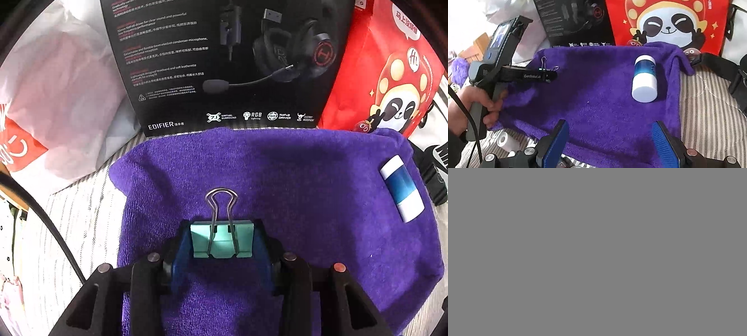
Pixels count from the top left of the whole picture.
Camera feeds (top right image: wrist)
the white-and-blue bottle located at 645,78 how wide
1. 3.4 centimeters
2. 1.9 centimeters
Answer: 1
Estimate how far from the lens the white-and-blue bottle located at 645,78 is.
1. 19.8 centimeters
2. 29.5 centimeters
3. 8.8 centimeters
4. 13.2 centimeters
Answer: 1
